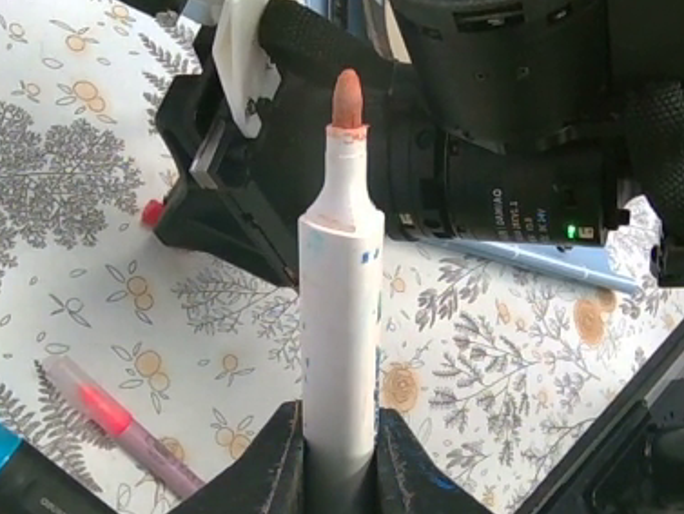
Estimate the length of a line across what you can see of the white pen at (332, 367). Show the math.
Real size ~ 1.1 cm
Endpoints: (303, 367), (376, 367)
Apparent size = 376 - 303 = 73 px
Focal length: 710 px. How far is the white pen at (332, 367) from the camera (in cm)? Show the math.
Distance from the camera = focal length * real size / apparent size = 710 * 1.1 / 73 = 10.7 cm
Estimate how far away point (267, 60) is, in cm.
22.3
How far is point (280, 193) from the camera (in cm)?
24.2
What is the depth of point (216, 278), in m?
0.359
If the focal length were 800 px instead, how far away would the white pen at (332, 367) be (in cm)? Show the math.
Distance from the camera = focal length * real size / apparent size = 800 * 1.1 / 73 = 12.1 cm
